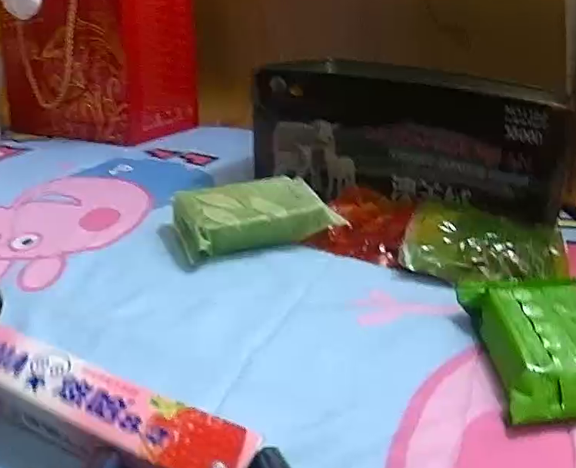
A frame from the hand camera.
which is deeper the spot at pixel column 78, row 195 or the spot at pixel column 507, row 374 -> spot at pixel column 78, row 195
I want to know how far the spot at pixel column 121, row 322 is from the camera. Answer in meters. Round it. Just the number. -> 0.23
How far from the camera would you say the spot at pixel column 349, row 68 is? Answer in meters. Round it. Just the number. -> 0.43
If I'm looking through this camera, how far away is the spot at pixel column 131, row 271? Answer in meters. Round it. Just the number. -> 0.28
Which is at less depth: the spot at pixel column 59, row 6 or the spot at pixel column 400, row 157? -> spot at pixel column 400, row 157
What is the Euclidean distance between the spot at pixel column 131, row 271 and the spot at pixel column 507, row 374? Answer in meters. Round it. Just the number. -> 0.18
